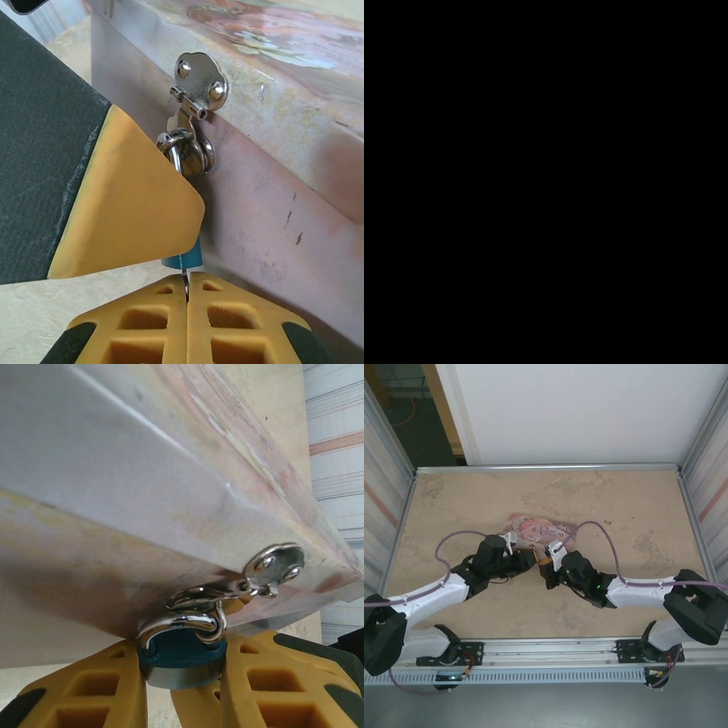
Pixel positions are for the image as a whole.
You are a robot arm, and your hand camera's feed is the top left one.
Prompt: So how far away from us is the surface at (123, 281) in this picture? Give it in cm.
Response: 22.1 cm

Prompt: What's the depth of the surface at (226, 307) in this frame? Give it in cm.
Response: 7.3 cm

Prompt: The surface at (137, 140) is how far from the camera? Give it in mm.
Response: 62 mm

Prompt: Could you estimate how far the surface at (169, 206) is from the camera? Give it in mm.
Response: 73 mm

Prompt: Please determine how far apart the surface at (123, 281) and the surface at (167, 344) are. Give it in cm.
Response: 17.4 cm

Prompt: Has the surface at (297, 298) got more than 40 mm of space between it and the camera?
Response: yep

